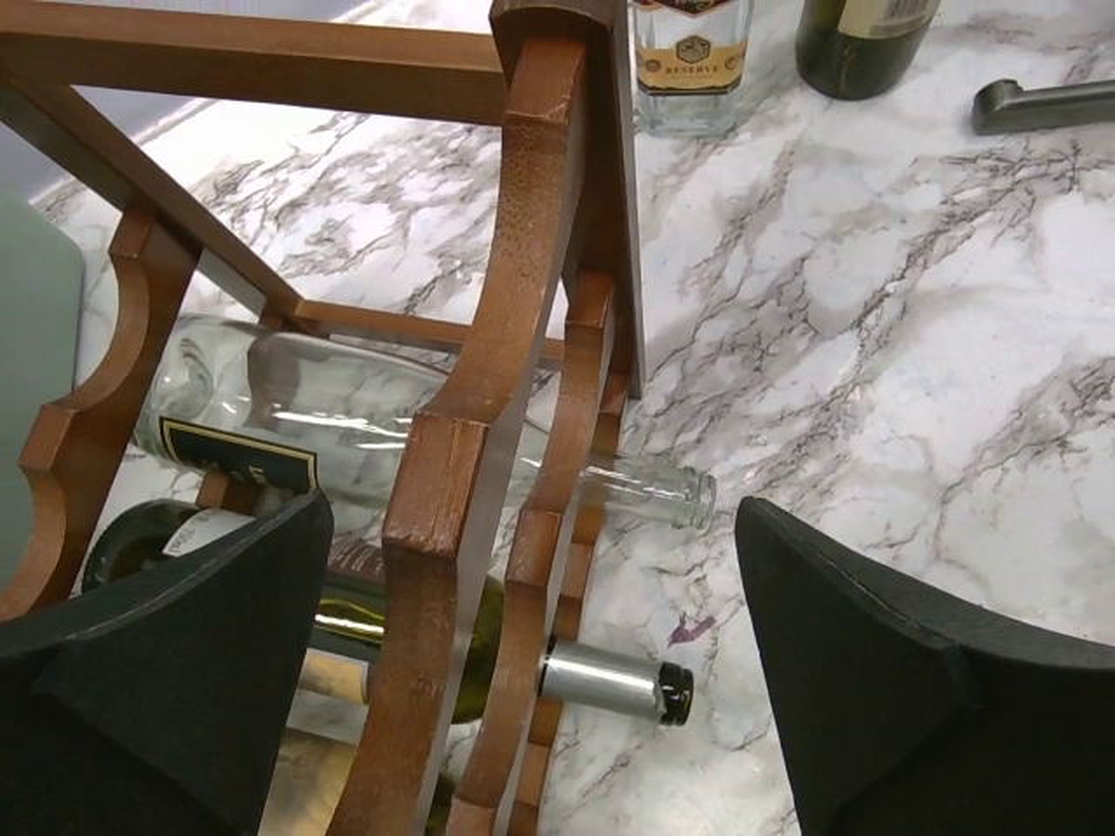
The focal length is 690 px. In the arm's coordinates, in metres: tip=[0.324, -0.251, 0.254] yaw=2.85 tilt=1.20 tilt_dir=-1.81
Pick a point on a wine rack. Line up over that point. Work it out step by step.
Wine rack: pixel (547, 77)
Going straight down, the gripper lands at: (603, 596)
Gap right in the picture ~ 0.006 m, ignoring height (the point only appears left of the landing spot because of the viewpoint)
Gap up in the picture ~ 0.094 m
Picture right, in the arm's axes = (cos(yaw), sin(yaw)) = (cos(2.85), sin(2.85)) = (-0.958, 0.287)
Picture up, in the arm's axes = (-sin(yaw), cos(yaw)) = (-0.287, -0.958)
Move = gap right * picture right + gap up * picture up = 0.006 * (-0.958, 0.287) + 0.094 * (-0.287, -0.958) = (-0.033, -0.088) m
Goal = tip + move = (0.324, -0.251) + (-0.033, -0.088) = (0.291, -0.339) m
Length of the move = sqrt((-0.033)**2 + (-0.088)**2) = 0.094 m
Lined up before moving (within 0.02 m)? 0.094 >= 0.02, so no
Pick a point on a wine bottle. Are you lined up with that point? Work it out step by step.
Wine bottle: pixel (152, 532)
Going straight down, the gripper lands at: (603, 596)
Gap right in the picture ~ -0.210 m
Gap up in the picture ~ 0.025 m
Picture right, in the arm's axes = (cos(yaw), sin(yaw)) = (cos(2.85), sin(2.85)) = (-0.958, 0.287)
Picture up, in the arm's axes = (-sin(yaw), cos(yaw)) = (-0.287, -0.958)
Move = gap right * picture right + gap up * picture up = -0.210 * (-0.958, 0.287) + 0.025 * (-0.287, -0.958) = (0.194, -0.084) m
Goal = tip + move = (0.324, -0.251) + (0.194, -0.084) = (0.518, -0.335) m
Length of the move = sqrt(0.194**2 + (-0.084)**2) = 0.211 m
Lined up (within 0.02 m)? 0.211 >= 0.02, so no
